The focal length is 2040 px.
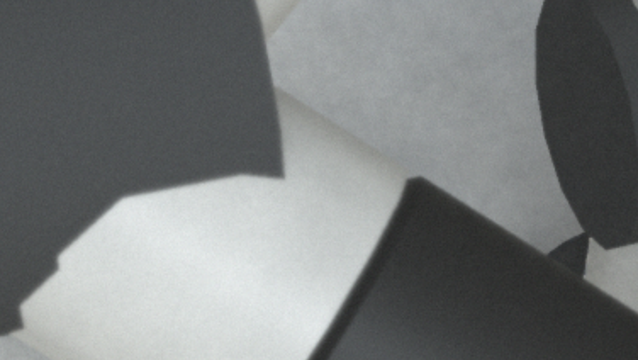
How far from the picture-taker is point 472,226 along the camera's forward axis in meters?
0.360

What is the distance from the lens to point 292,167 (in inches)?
13.75

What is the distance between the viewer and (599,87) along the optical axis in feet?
1.952

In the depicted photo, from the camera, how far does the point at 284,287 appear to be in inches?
13.46

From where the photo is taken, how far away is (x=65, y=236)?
1.117 ft
